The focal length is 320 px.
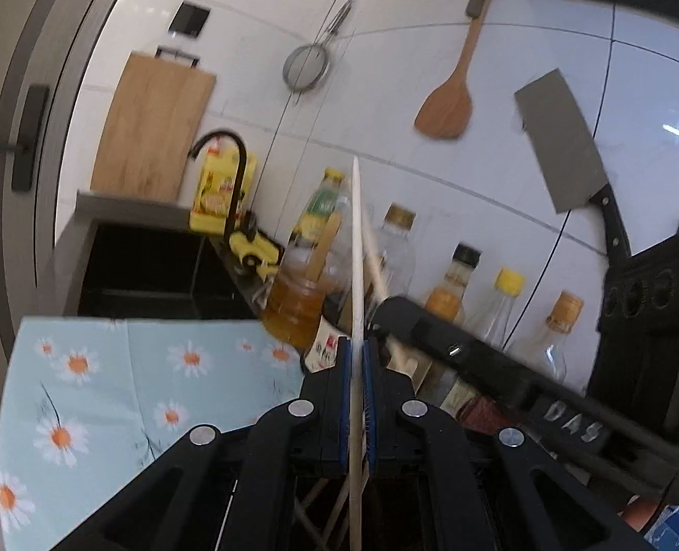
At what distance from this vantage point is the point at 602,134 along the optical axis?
246mm

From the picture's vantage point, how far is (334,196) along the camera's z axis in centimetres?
53.8

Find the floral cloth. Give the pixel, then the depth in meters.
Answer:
(99, 381), 0.256 meters

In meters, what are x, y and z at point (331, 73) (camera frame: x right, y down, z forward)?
(-0.024, -0.489, 0.655)

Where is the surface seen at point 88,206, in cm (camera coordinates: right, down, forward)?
(-63.1, -16.7, 59.2)

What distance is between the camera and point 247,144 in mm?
813

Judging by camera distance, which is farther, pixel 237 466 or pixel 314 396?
pixel 314 396

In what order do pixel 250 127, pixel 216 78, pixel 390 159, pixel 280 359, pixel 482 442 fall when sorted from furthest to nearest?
pixel 250 127 → pixel 216 78 → pixel 390 159 → pixel 280 359 → pixel 482 442

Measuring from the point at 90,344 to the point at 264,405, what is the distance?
234 millimetres

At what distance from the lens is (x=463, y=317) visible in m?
0.331

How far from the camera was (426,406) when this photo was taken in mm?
81

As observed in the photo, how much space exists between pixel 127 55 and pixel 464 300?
895mm

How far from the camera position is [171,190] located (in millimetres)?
732

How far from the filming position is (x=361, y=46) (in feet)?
1.910

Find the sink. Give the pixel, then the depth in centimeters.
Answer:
[146, 269], 71.0 centimeters

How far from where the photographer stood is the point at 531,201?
0.326m

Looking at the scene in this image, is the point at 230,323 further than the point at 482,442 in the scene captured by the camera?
Yes

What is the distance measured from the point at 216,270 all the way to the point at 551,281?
656mm

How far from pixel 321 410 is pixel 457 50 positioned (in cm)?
55.2
